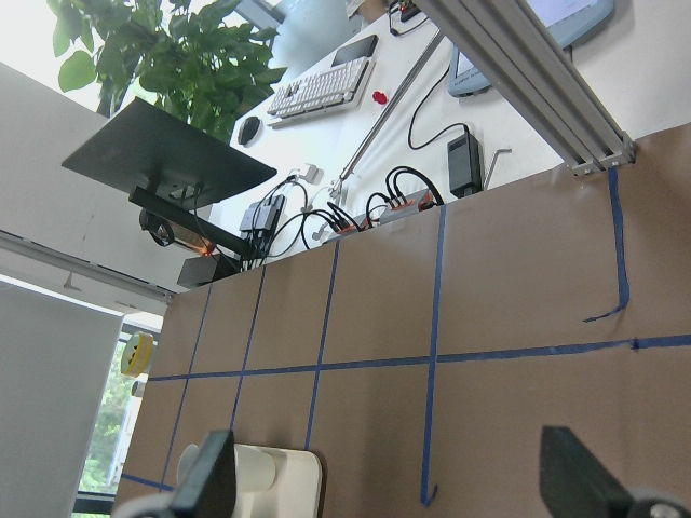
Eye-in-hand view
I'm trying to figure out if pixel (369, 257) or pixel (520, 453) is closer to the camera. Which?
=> Looks like pixel (520, 453).
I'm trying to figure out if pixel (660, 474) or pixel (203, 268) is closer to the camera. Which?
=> Looks like pixel (660, 474).
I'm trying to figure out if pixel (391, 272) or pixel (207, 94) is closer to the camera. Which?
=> Looks like pixel (391, 272).
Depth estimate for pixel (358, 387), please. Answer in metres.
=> 0.756 m or so.
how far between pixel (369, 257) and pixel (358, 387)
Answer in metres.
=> Somewhere around 0.218 m.
